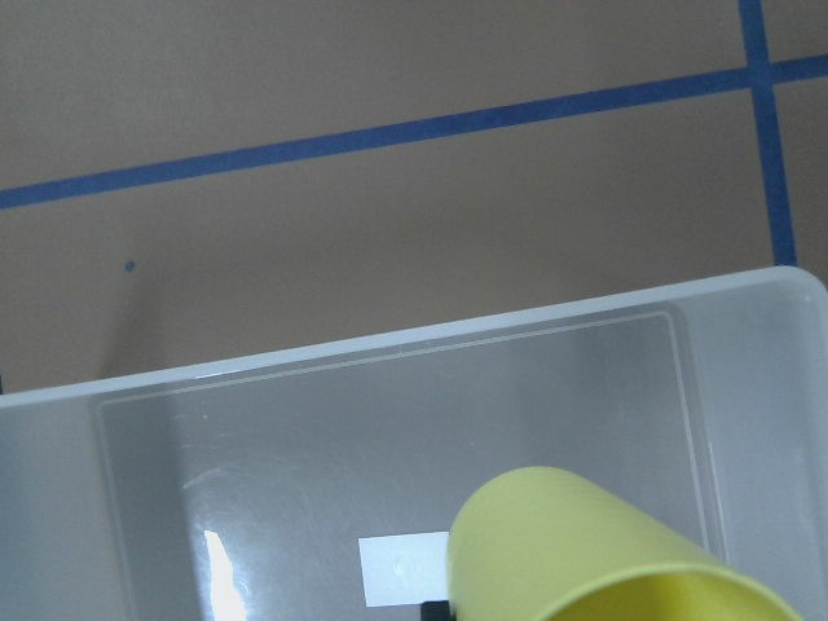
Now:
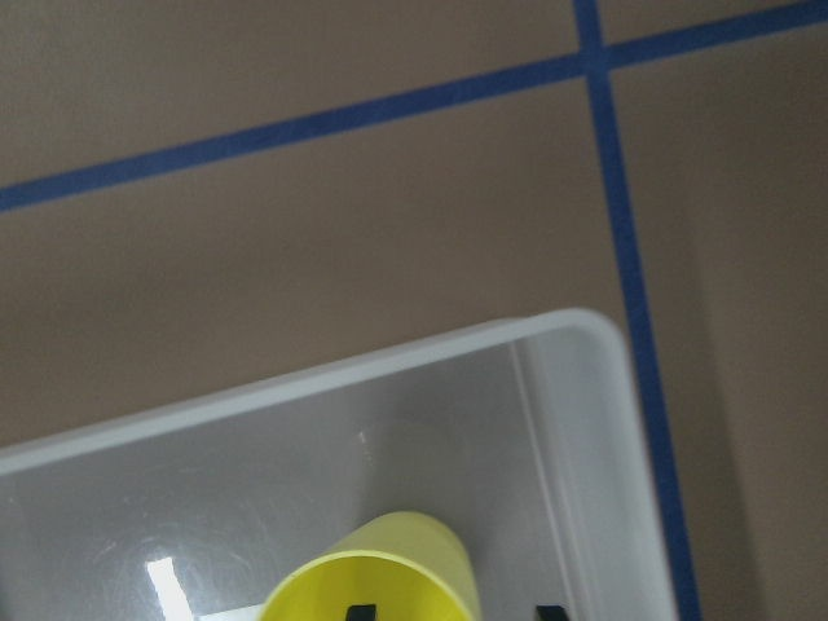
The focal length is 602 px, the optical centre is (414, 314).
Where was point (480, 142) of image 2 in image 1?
[650, 141]
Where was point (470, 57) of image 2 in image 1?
[647, 66]
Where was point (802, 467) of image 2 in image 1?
out of view
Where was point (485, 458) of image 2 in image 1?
[630, 422]
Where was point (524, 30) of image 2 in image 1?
[698, 45]
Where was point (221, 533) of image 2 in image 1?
[388, 465]
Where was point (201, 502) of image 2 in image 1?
[373, 435]
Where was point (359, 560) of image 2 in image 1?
hidden
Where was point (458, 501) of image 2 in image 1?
[601, 458]
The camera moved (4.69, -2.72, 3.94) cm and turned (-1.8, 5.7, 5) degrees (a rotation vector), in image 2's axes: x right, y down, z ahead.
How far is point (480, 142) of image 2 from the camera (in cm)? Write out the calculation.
Match in image 1: (650, 141)
Lens distortion: small
Corrected for the turn = (650, 141) rotated by (1.8, -5.7, -5) degrees = (569, 109)
Disparity in x = 569 - 480 = 89 px
Pixels from centre = 569 - 414 = 155 px
Depth = (focal length * move right - pixels from centre * move ahead) / disparity = (602 * 4.69 - 155 * 3.94) / 89 = (2823.38 - 610.7) / 89 = 2212.68 / 89 = 24.9 cm
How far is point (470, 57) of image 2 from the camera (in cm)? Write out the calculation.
Match in image 1: (647, 66)
Lens distortion: small
Corrected for the turn = (647, 66) rotated by (1.8, -5.7, -5) degrees = (561, 35)
Disparity in x = 561 - 470 = 91 px
Pixels from centre = 561 - 414 = 147 px
Depth = (focal length * move right - pixels from centre * move ahead) / disparity = (602 * 4.69 - 147 * 3.94) / 91 = (2823.38 - 579.18) / 91 = 2244.2 / 91 = 24.7 cm
